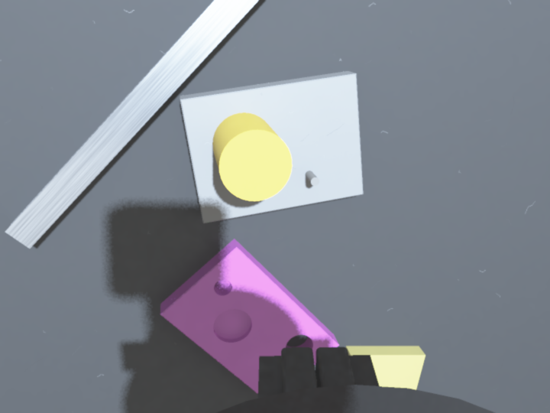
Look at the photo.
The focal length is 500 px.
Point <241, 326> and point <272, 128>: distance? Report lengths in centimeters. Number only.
11.3

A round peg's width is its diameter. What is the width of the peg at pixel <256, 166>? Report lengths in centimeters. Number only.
2.9

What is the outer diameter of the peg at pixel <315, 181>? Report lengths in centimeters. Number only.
0.4

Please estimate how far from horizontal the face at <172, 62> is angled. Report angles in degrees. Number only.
0

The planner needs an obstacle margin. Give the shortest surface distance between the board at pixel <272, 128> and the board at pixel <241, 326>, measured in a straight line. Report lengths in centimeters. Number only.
1.6

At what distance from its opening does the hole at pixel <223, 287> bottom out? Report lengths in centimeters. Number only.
0.7

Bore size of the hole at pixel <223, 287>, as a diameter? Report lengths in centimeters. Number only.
0.9

